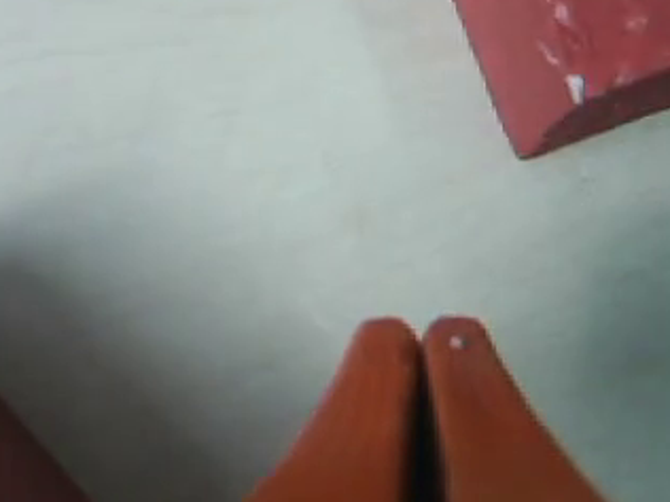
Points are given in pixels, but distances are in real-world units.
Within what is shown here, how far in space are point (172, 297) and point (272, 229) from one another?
0.019 m

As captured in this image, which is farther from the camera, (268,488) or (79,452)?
(79,452)

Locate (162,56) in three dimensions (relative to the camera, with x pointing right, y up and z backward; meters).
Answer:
(-0.029, 0.033, -0.177)

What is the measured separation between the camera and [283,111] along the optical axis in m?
0.176

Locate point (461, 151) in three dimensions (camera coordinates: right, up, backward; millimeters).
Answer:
(21, 17, -175)

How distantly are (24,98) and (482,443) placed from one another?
0.381 ft

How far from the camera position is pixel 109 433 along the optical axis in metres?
0.172

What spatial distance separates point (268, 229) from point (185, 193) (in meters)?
0.015

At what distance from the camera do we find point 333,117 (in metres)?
0.176

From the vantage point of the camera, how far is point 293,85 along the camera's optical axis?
17.7 cm

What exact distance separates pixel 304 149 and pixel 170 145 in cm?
2.2

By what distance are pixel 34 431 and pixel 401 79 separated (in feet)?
0.266

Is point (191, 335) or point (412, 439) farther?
point (191, 335)

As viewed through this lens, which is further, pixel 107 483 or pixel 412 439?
pixel 107 483

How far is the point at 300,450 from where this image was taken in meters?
0.090

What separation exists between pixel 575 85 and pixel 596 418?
2.65 inches

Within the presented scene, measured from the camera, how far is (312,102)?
6.95 inches

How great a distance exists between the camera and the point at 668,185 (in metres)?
0.175

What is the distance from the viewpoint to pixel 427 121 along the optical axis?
176 mm

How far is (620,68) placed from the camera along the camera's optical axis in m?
0.124

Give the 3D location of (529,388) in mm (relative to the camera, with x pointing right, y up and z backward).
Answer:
(32, -22, -172)
